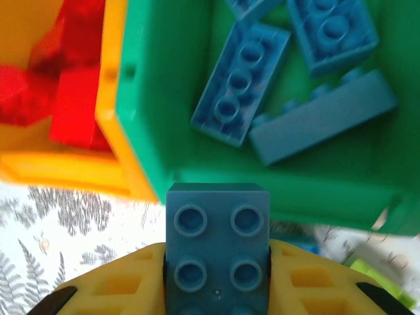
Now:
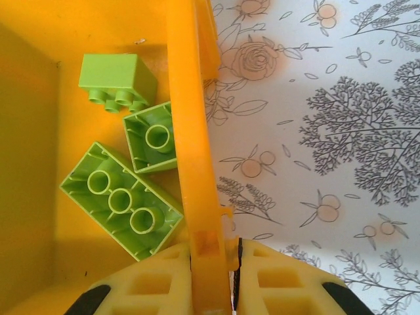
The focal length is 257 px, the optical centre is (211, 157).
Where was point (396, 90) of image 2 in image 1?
out of view
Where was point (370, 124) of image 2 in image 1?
out of view
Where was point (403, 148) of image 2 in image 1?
out of view
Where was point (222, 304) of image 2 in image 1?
moved
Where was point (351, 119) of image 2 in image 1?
out of view
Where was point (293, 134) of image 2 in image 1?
out of view
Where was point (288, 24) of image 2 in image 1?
out of view
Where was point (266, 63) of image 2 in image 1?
out of view
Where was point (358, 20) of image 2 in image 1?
out of view
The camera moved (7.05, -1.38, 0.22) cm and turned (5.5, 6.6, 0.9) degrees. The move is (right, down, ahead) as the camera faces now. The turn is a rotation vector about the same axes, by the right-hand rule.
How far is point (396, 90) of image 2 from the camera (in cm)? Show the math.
Match in image 1: out of view, so can't triangulate
Depth by eye ≈ 14.3 cm
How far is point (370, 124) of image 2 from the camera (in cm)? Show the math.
Match in image 1: out of view, so can't triangulate
Depth by eye ≈ 14.2 cm
